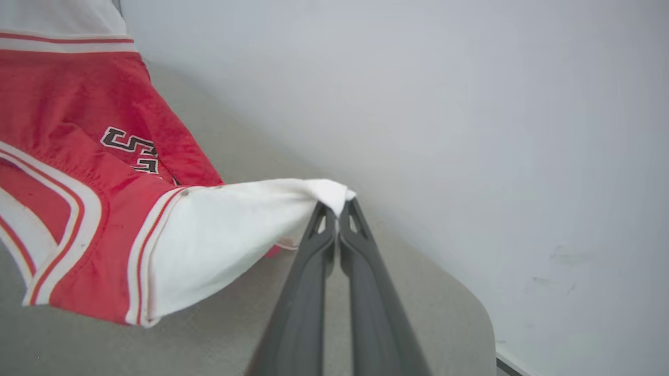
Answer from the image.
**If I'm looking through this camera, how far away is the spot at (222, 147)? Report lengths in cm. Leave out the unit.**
53.4

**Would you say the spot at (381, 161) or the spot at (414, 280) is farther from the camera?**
spot at (381, 161)

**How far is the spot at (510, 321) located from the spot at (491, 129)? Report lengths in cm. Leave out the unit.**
52.4

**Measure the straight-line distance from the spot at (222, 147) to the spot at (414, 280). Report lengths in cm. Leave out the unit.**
46.5

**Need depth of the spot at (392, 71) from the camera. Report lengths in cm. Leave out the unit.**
48.6

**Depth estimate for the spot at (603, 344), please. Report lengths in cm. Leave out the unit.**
56.4

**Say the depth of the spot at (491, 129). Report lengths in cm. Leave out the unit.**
46.1

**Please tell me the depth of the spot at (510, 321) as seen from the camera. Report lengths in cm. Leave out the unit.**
65.0

